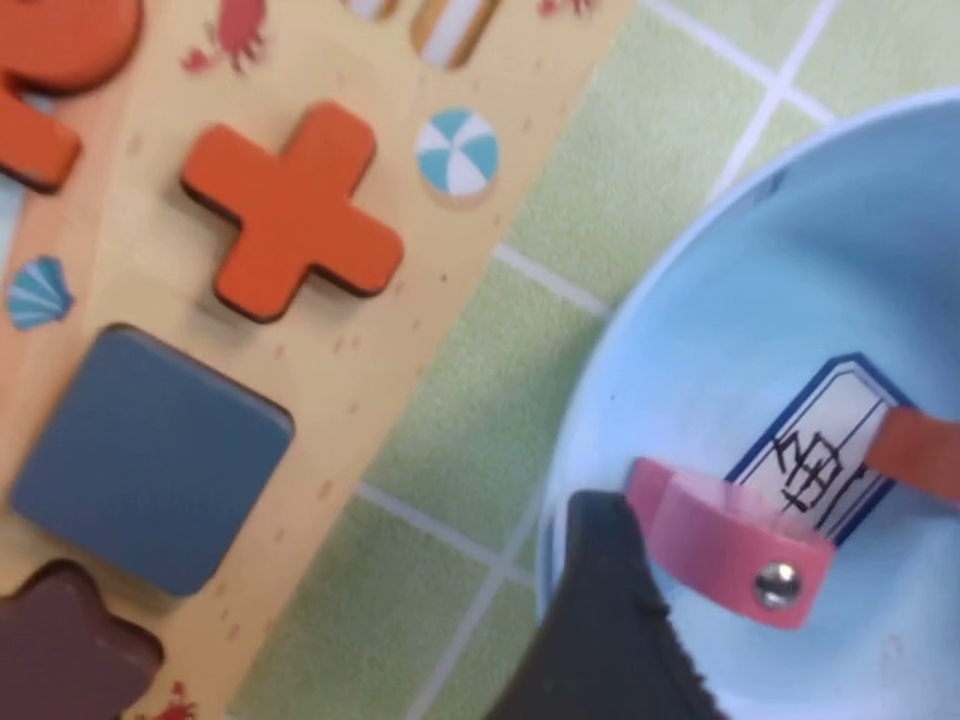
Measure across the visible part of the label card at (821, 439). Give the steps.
Actual size: about 2.6 cm
Edge pixels: (786, 409), (883, 494)
Size in the image = sqrt((883 - 786)^2 + (494 - 409)^2) = 129 px
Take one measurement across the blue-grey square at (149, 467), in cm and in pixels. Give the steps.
Actual size: about 3.6 cm
Edge pixels: (100, 557), (205, 366)
Size in the image = sqrt((205 - 100)^2 + (557 - 366)^2) = 218 px
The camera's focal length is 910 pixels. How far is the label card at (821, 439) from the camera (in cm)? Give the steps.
Depth = focal length * actual size / size in the image = 910 * 2.6 / 129 = 18.3 cm
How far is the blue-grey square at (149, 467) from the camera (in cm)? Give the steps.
Depth = focal length * actual size / size in the image = 910 * 3.6 / 218 = 15.0 cm
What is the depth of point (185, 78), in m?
0.156
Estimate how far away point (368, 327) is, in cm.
16.5
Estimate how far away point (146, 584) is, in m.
0.166
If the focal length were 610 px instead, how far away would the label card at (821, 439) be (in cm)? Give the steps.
Depth = focal length * actual size / size in the image = 610 * 2.6 / 129 = 12.3 cm
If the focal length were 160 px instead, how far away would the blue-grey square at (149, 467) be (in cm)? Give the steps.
Depth = focal length * actual size / size in the image = 160 * 3.6 / 218 = 2.6 cm
